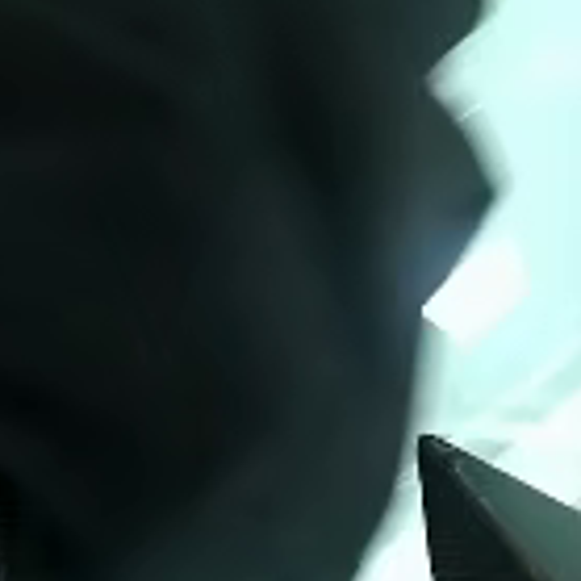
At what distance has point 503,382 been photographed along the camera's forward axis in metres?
0.394

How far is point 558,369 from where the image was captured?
41.3cm

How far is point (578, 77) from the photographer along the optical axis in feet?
1.240

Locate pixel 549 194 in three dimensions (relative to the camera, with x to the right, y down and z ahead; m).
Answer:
(0.097, -0.036, 0.386)

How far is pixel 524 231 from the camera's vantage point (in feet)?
1.257

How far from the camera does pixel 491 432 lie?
15.50 inches

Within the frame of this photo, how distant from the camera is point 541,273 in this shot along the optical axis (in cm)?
39.5

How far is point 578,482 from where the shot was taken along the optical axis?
0.429 meters

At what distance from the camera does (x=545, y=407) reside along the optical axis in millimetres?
412

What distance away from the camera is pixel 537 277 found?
39.4 cm
